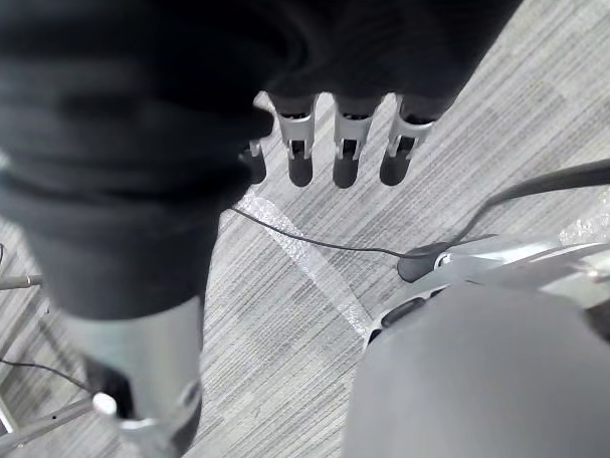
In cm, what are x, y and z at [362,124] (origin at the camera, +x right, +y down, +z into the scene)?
(3.0, -5.5, 16.1)

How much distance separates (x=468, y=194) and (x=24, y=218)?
22.34 inches

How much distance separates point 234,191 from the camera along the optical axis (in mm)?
68

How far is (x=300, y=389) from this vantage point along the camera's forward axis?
1.869ft

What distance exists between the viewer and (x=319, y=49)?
0.073 metres

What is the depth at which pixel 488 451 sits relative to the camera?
0.083m

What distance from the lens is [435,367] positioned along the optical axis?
104 mm

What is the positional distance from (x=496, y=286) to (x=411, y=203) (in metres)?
0.387

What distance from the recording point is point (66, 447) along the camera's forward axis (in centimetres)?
69.0

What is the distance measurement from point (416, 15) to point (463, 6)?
10 millimetres

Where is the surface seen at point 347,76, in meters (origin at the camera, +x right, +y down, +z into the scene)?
(0.012, -0.044, 0.089)

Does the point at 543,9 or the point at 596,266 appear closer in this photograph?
the point at 596,266

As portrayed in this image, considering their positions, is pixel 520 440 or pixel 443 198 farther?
pixel 443 198

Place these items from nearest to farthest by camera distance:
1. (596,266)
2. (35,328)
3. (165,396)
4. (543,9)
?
(165,396)
(596,266)
(543,9)
(35,328)

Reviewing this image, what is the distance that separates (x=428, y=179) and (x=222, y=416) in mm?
608

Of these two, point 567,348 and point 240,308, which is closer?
point 567,348

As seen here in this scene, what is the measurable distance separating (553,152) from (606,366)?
1.718 feet

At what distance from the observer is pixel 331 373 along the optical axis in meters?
0.557

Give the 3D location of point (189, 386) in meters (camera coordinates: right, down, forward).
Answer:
(-0.024, 0.033, 0.062)

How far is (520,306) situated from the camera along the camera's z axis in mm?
137

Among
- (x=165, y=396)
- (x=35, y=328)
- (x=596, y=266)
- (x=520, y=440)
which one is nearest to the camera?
(x=165, y=396)

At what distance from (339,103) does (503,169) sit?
492 mm

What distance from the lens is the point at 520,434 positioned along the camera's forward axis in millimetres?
82
